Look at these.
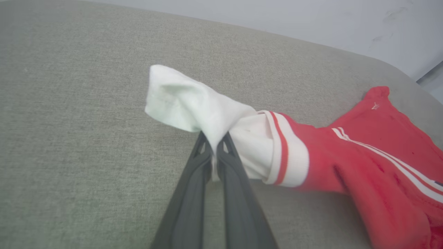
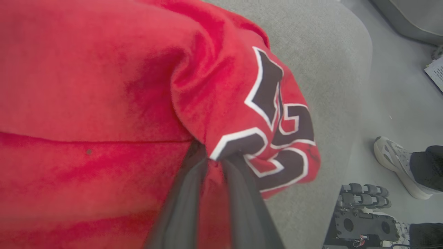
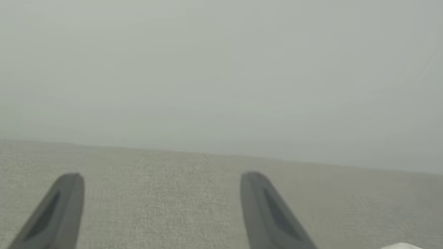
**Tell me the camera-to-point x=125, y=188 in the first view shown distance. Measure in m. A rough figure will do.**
About 0.13 metres

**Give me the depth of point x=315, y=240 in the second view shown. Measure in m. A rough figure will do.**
About 0.14 metres

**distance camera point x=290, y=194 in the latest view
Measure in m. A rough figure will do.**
About 0.39 metres

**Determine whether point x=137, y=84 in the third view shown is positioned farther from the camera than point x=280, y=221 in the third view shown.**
Yep

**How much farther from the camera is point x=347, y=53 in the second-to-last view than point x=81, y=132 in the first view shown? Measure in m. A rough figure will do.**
0.12 metres

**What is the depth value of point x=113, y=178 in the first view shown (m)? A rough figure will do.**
About 0.13 metres

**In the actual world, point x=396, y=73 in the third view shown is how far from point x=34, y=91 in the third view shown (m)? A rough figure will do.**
About 0.53 metres

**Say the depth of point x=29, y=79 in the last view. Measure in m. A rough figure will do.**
About 0.53 metres

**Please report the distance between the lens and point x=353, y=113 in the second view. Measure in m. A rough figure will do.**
About 0.22 metres

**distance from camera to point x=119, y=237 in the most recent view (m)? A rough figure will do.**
About 0.28 metres

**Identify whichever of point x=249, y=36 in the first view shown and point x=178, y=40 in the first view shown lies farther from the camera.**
Point x=249, y=36 in the first view shown

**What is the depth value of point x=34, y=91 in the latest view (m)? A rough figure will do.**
About 0.54 metres

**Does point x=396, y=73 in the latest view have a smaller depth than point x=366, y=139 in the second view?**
Yep

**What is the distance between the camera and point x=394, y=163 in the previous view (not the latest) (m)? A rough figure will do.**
About 0.70 metres

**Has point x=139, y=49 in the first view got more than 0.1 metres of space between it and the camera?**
Yep

